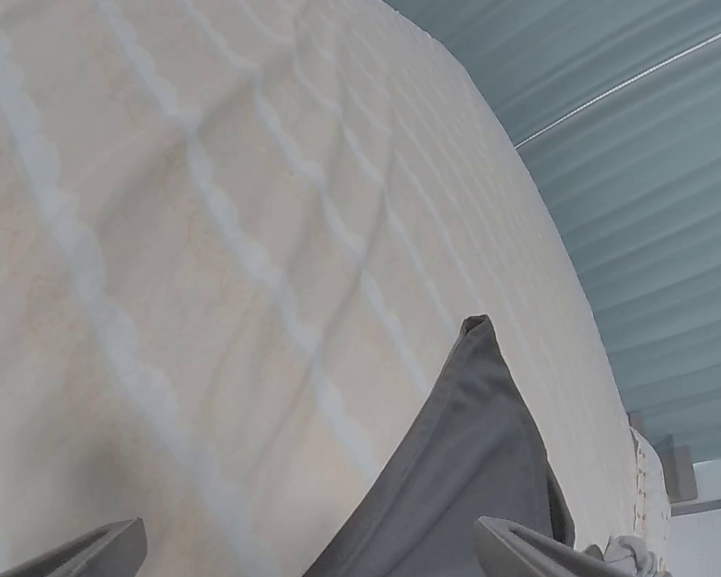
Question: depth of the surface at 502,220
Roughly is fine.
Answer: The camera is 0.59 meters from the surface at 502,220.

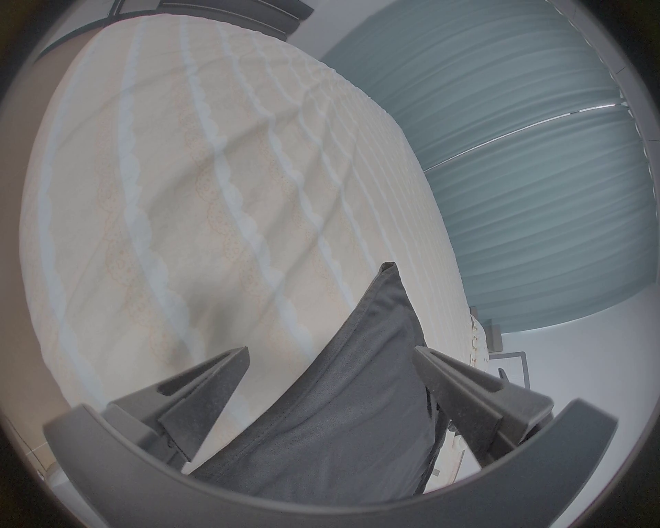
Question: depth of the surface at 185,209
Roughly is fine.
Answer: The camera is 0.11 meters from the surface at 185,209.

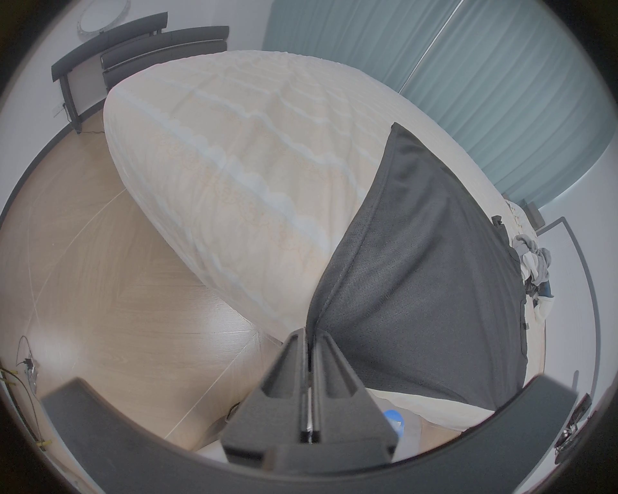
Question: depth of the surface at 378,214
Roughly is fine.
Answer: The camera is 0.15 meters from the surface at 378,214.

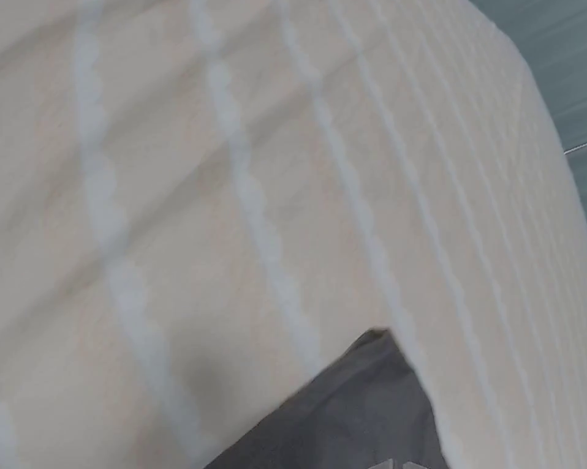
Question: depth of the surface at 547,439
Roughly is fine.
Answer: The camera is 0.27 meters from the surface at 547,439.

